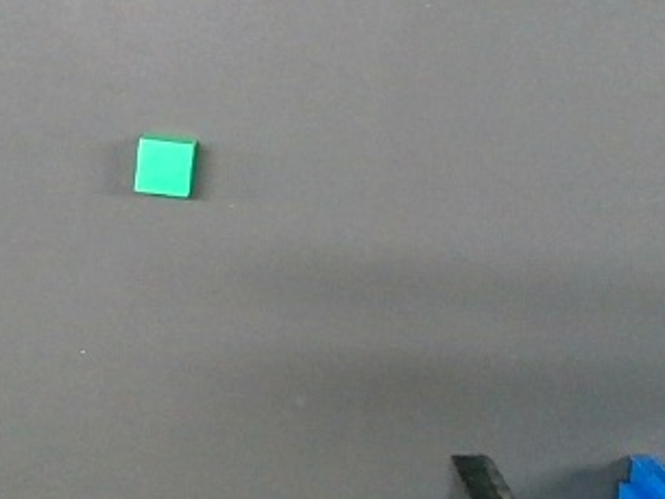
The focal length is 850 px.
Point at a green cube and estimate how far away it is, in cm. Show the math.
Pixel: (166, 157)
Opposite edges: (162, 194), (168, 137)
Apparent size = sqrt((168 - 162)^2 + (194 - 137)^2) = 57 px
Actual size: about 3.7 cm
Distance from the camera = focal length * actual size / apparent size = 850 * 3.7 / 57 = 55.2 cm
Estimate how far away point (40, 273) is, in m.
0.594
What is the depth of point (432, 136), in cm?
58.3
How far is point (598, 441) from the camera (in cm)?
61.8
